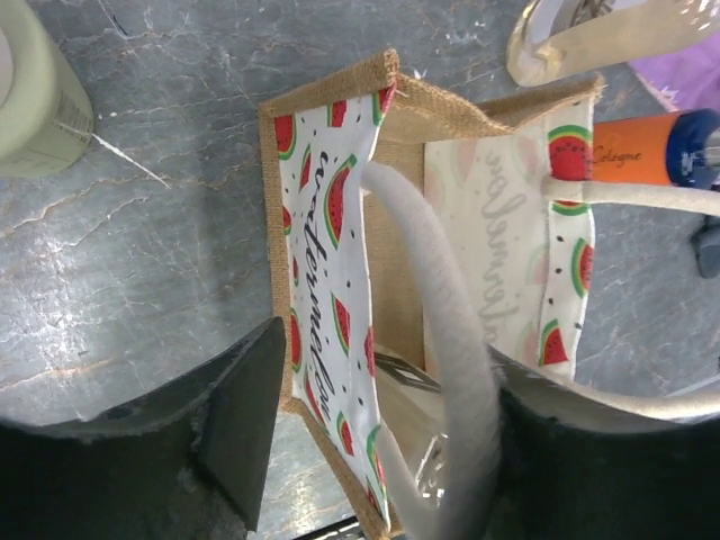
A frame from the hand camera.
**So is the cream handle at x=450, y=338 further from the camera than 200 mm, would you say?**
no

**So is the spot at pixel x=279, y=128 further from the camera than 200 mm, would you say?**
yes

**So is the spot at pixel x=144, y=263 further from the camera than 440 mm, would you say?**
no

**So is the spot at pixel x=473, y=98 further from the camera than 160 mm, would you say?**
yes

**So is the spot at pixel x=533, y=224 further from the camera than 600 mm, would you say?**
no

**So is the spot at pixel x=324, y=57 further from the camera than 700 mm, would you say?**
no

